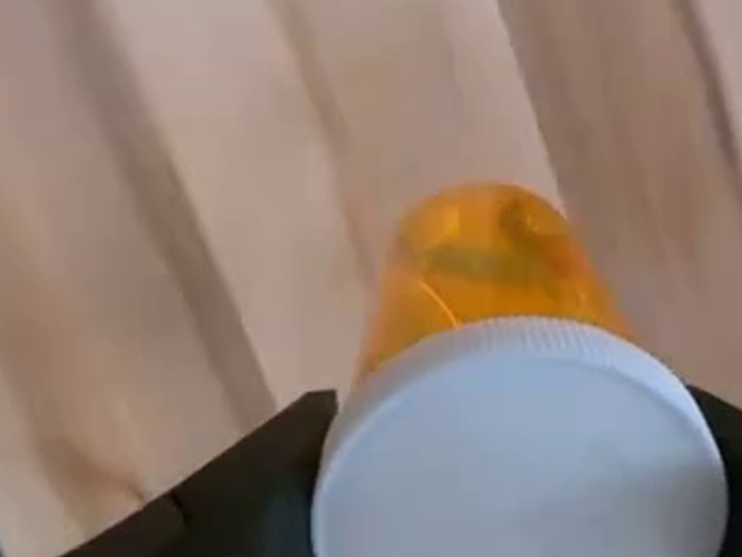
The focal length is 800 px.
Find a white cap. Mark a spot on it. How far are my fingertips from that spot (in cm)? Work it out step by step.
Where the fingertips would meet: at (511, 421), depth ≈ 10.9 cm
White cap: at (521, 518), depth ≈ 8.0 cm
Forward = object depth - fingertip depth = 8.0 - 10.9 = -2.9 cm
Right of the fingertips ≈ -0.2 cm
Down from the fingertips ≈ 0.5 cm
Straight-line distance = √(forward² + right² + down²) = √((-2.9)² + (-0.2)² + 0.5²) = 2.9 cm
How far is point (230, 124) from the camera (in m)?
0.194
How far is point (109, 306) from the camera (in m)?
0.207
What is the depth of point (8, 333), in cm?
21.1
